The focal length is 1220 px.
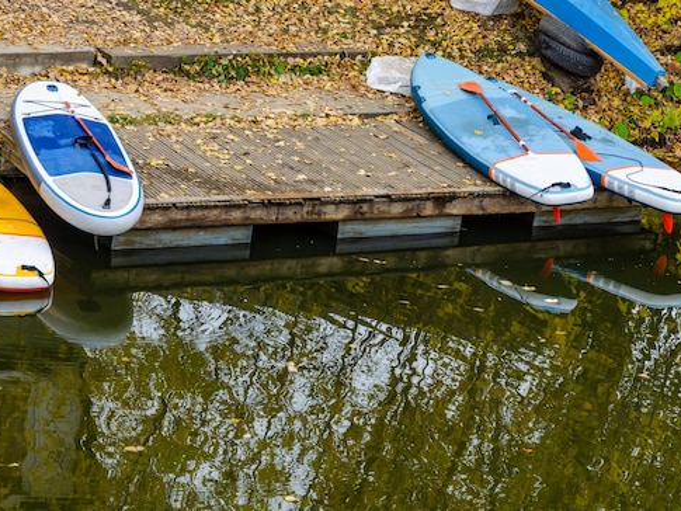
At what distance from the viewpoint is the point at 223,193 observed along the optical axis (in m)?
10.3

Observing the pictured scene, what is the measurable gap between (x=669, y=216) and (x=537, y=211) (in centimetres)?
123

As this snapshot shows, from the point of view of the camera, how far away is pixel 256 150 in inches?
447

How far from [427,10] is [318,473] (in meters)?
9.45

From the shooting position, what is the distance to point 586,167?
39.0ft

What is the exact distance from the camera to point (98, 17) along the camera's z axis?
13767mm

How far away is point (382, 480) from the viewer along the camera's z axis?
23.5 feet

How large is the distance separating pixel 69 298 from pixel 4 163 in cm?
237

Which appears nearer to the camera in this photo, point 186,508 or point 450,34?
point 186,508

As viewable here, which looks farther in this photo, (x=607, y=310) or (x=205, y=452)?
(x=607, y=310)

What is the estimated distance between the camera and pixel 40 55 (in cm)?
1235

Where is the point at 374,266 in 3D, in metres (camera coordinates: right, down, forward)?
(0.29, 0.09, 10.62)

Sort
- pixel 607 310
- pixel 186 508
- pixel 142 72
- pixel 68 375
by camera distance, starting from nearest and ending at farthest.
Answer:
pixel 186 508, pixel 68 375, pixel 607 310, pixel 142 72

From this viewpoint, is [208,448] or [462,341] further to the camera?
[462,341]

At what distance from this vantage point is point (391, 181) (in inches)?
440

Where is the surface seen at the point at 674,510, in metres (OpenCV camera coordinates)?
(1.97, 1.50, 7.27)

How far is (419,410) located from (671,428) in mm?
1711

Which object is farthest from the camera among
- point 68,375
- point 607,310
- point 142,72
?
point 142,72

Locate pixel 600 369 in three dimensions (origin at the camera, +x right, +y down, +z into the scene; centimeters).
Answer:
(191, 84, 905)

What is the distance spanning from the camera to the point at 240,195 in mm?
10286

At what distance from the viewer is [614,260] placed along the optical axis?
454 inches

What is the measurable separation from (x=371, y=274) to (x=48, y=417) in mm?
3755

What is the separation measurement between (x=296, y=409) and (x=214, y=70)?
6.21 meters
